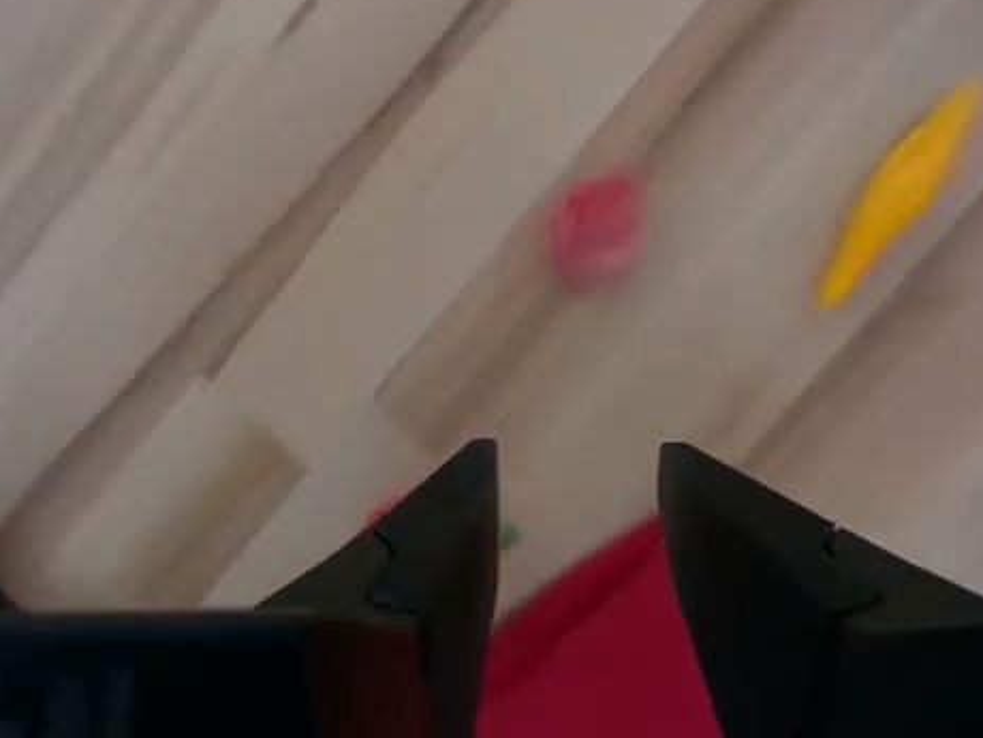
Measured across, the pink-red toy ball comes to 2.7 centimetres.
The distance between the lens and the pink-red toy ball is 18.9 centimetres.
